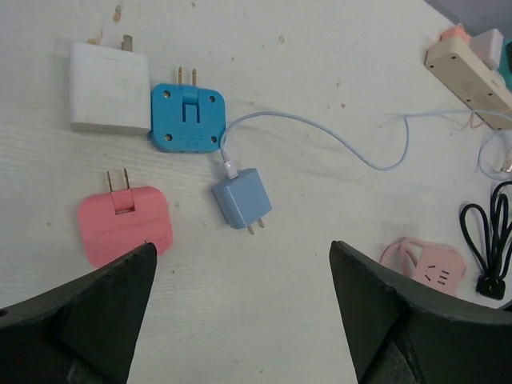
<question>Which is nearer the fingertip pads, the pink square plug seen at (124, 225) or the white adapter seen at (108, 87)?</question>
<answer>pink square plug</answer>
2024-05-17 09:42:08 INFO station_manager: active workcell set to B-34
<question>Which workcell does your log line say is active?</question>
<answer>The active workcell is B-34.</answer>
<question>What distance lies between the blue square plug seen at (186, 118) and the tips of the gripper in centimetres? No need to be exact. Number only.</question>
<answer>16</answer>
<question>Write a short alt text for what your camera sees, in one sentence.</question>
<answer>Colourful chargers and cables scattered on a pale surface in front of a dark two-fingered gripper.</answer>
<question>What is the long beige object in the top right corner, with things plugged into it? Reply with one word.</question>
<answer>Strip</answer>
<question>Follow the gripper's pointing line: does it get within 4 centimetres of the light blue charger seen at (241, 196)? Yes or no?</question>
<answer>No.</answer>
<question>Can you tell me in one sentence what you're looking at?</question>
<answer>I see several white, blue and pink plug adapters on a pale, speckled surface, with a few cables and a beige power strip to the right and two dark gripper fingers at the bottom.</answer>
